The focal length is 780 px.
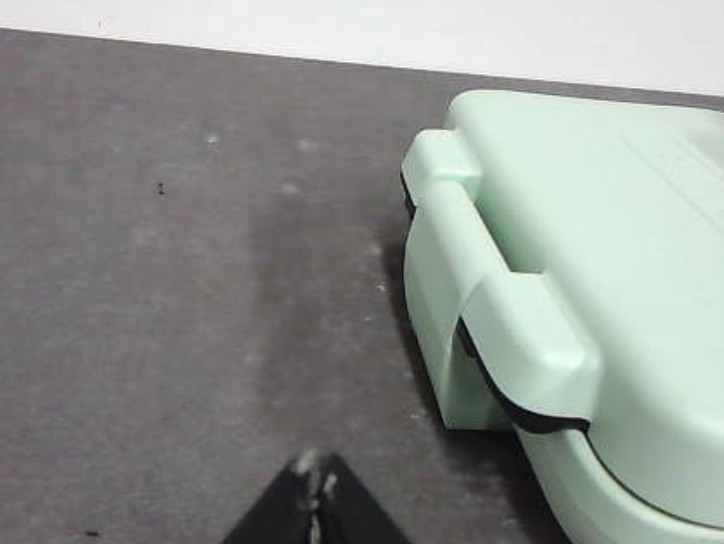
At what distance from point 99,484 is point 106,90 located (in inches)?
15.05

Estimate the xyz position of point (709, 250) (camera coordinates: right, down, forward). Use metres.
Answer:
(0.120, -0.007, 0.283)

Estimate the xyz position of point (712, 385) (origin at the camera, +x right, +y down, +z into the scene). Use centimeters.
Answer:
(9.3, 3.0, 21.5)

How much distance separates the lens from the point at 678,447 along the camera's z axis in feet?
0.671

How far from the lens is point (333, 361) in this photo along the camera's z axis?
33.8cm

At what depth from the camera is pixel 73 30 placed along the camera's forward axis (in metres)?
0.660

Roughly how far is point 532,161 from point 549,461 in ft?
0.443

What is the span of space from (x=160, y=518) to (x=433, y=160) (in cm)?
18.6

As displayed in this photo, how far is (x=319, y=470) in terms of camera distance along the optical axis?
11.4 cm

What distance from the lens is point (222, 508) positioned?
26.1 centimetres

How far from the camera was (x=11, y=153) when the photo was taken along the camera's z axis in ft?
1.512

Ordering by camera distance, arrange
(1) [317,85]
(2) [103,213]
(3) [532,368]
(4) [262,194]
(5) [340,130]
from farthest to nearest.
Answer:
(1) [317,85]
(5) [340,130]
(4) [262,194]
(2) [103,213]
(3) [532,368]

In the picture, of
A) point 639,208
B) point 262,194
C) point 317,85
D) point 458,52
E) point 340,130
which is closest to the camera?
point 639,208

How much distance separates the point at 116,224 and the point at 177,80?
234 mm

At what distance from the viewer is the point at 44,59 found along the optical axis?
0.607 meters

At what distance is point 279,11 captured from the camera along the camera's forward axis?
2.231 feet

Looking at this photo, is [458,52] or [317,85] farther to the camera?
[458,52]

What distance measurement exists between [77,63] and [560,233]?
464mm

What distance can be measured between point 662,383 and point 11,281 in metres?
0.276

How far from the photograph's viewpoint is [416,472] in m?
0.289

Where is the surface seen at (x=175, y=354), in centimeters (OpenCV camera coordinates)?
(-7.8, 3.5, 32.5)

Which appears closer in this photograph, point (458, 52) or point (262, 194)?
point (262, 194)

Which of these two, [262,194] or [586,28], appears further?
[586,28]
